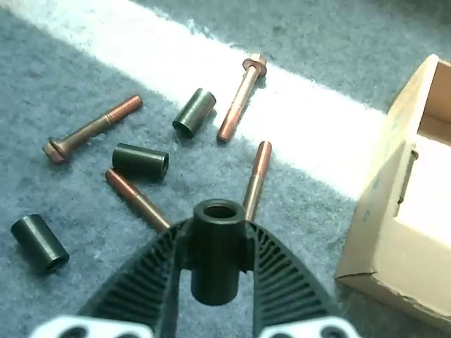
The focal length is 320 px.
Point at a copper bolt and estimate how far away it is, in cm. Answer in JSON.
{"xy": [55, 149], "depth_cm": 20.7}
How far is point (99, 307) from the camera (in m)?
0.08
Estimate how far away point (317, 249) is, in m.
0.21
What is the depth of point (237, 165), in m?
0.23
